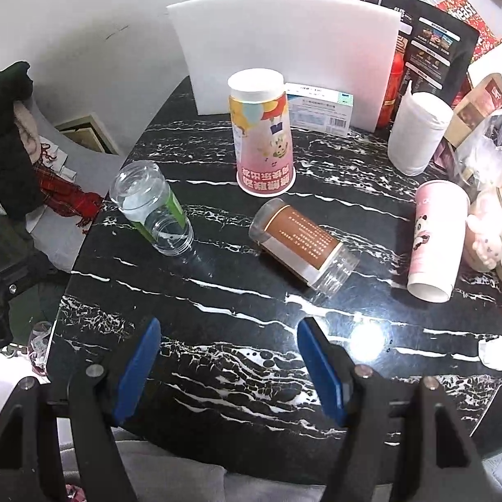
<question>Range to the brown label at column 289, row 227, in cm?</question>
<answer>26.0 cm, roughly.</answer>
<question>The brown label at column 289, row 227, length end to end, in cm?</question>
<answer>I'd put the brown label at column 289, row 227 at 7.4 cm.</answer>
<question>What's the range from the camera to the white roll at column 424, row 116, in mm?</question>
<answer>Roughly 228 mm from the viewpoint.</answer>
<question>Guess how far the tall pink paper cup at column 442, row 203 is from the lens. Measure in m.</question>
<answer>It's about 0.221 m away.</answer>
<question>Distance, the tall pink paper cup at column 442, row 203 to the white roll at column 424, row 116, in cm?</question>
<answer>Roughly 12.8 cm in a straight line.</answer>
